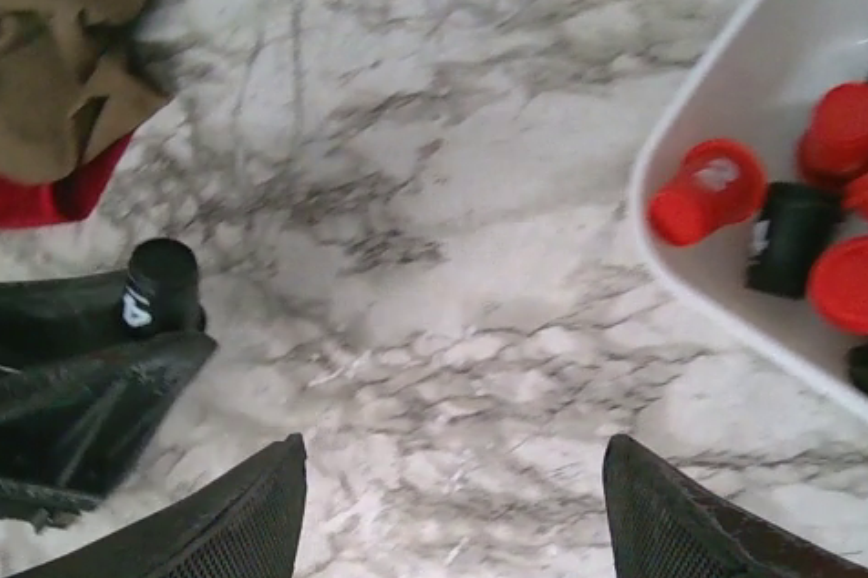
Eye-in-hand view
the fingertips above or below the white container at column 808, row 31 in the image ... Below.
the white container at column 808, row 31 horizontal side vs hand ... Right.
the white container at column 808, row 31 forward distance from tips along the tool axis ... 22 centimeters.
